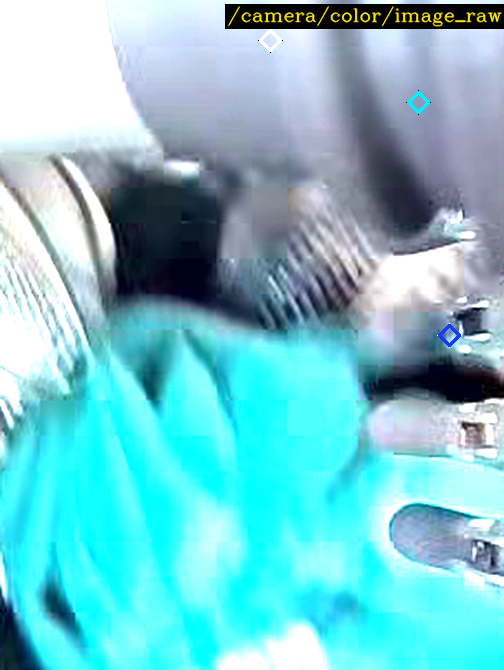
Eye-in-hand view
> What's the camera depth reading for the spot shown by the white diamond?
around 53 mm
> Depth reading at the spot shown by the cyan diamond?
around 52 mm
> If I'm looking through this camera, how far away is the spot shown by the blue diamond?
around 163 mm
